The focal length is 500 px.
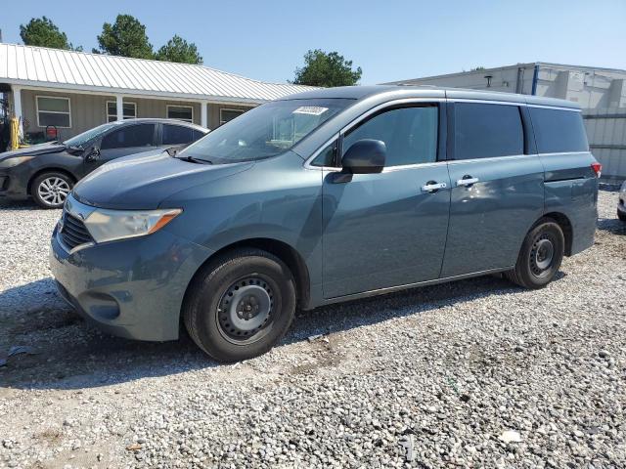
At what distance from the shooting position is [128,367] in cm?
341

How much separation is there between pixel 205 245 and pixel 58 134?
1817 centimetres

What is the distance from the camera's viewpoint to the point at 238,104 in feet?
69.5

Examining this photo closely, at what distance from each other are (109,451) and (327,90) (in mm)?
3237

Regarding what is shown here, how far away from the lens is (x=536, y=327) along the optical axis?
4328 millimetres

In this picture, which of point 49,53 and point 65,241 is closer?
point 65,241

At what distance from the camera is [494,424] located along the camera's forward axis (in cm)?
289

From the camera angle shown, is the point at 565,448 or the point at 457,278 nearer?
the point at 565,448

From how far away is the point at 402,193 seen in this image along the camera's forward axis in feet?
12.9

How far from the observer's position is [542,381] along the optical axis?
3402 millimetres

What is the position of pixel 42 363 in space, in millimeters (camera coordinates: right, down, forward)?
(-1822, 873, 3400)

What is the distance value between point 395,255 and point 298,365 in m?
1.17

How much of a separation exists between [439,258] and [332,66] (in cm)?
5477

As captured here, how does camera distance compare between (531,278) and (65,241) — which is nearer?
(65,241)

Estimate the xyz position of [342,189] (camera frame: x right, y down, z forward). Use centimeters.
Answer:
(22, -33, 367)

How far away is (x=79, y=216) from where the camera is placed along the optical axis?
3330mm

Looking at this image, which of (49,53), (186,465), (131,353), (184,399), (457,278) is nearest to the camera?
(186,465)

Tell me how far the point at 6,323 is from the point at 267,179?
8.08ft

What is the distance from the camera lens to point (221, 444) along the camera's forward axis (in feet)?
8.61

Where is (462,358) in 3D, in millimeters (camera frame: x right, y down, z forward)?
(1097, 910, 3713)

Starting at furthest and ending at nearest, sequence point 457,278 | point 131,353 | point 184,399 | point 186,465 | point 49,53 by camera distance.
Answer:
point 49,53, point 457,278, point 131,353, point 184,399, point 186,465

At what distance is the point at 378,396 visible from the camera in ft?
10.3

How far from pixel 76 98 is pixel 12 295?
16649mm
